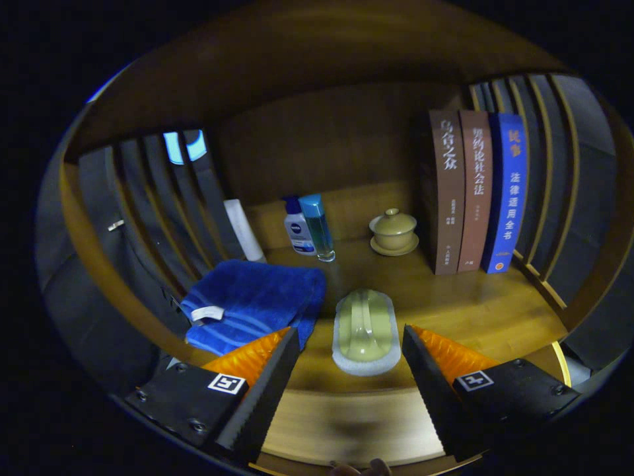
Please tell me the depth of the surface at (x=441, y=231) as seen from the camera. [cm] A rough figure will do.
25 cm

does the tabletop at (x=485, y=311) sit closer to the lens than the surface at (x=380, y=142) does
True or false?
true

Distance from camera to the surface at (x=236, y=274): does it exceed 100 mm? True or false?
true

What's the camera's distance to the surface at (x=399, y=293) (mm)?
278 mm

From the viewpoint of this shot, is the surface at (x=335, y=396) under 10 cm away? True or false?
false

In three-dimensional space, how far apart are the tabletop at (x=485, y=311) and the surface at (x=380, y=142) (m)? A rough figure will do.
0.35 m

